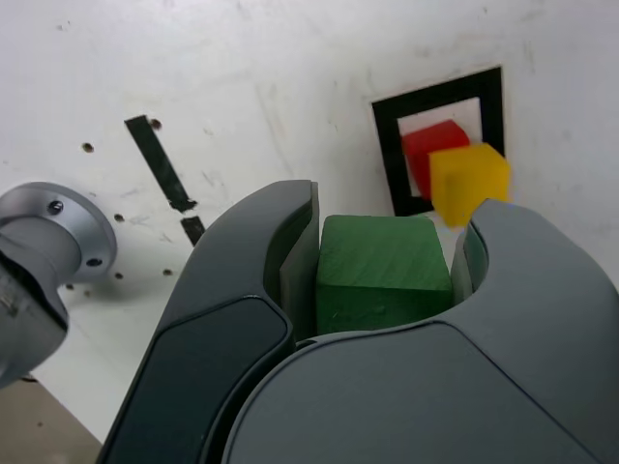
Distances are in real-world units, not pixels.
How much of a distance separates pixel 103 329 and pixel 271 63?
0.344 meters

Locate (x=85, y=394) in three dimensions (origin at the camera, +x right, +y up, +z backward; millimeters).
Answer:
(-289, -213, -489)

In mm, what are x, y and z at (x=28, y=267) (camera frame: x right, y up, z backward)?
(-216, -27, -291)

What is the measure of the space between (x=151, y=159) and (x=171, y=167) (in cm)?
1.7

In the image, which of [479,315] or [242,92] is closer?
[479,315]

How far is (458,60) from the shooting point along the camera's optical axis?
268 mm

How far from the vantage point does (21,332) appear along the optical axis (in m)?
0.274

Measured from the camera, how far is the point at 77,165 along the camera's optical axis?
320mm

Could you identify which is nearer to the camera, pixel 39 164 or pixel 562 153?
pixel 562 153

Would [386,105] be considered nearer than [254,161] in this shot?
Yes

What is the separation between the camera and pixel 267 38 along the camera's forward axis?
26.4 centimetres

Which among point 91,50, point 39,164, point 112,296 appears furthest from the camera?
point 112,296

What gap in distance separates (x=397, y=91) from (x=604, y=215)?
218 millimetres

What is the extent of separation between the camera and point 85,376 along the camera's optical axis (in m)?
0.470

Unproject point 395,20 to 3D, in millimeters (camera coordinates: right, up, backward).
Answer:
(61, 145, -256)

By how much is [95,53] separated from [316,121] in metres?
0.169

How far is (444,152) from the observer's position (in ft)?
0.847

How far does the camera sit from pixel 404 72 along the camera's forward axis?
0.274 m

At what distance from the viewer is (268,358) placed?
0.065 m

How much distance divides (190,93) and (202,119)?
2.1cm

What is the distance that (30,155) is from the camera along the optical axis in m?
0.316

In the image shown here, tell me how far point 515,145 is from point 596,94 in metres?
0.061

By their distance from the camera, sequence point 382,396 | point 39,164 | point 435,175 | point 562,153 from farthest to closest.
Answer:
point 39,164 → point 562,153 → point 435,175 → point 382,396
